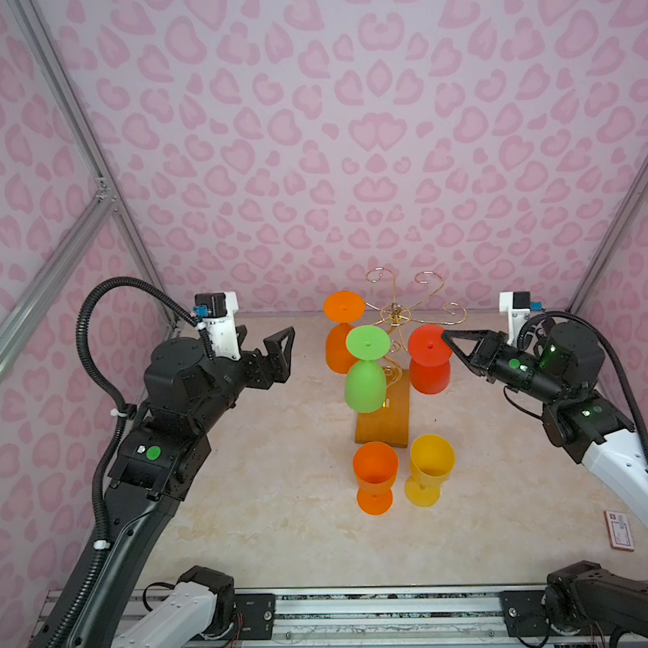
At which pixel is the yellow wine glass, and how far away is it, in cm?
(431, 460), 83.5 cm
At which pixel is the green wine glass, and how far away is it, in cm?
(367, 380), 76.2 cm
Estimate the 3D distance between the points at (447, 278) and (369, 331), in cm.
53.9
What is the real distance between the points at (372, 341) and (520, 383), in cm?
24.1
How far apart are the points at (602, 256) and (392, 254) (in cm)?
54.2
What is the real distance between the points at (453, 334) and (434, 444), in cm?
22.7
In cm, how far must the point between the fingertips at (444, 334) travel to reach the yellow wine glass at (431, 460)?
27.8
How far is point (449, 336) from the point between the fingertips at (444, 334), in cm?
1.1
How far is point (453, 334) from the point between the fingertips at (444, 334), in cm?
1.7
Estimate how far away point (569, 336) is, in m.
0.550
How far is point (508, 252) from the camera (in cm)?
112.0
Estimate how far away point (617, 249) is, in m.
1.064
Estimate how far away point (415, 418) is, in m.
1.008
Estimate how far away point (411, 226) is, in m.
1.050
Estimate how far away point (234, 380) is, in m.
0.552
